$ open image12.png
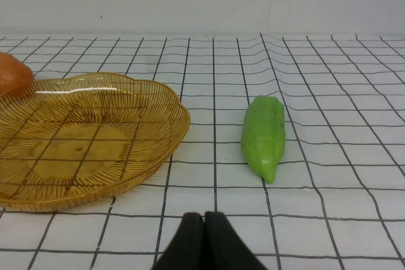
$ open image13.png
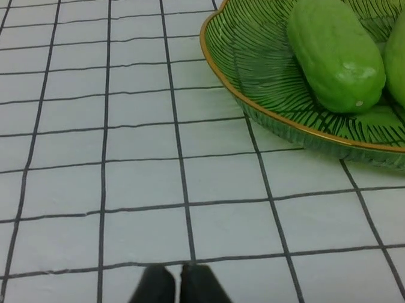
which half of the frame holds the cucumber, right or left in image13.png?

right

